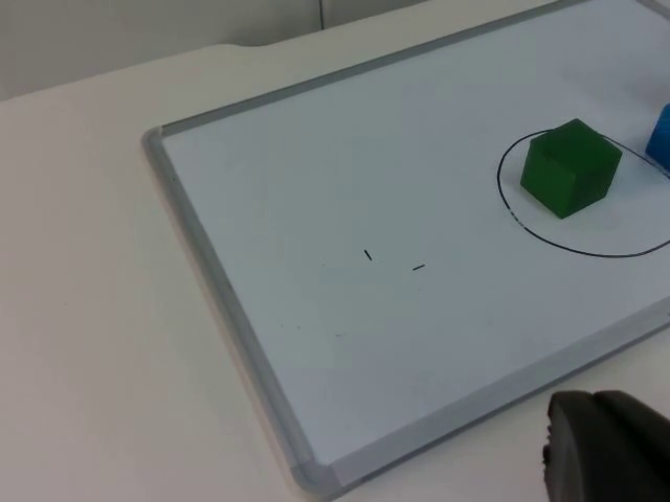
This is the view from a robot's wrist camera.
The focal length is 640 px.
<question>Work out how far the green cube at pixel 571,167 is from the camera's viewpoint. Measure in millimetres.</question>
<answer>484</answer>
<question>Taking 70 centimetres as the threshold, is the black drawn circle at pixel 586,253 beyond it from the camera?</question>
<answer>No</answer>
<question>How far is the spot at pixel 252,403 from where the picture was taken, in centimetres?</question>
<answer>42.5</answer>
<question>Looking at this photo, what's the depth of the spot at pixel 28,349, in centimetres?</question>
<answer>46.0</answer>
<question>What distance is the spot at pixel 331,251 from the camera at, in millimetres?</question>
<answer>509</answer>
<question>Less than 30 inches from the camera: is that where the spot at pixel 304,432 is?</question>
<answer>Yes</answer>
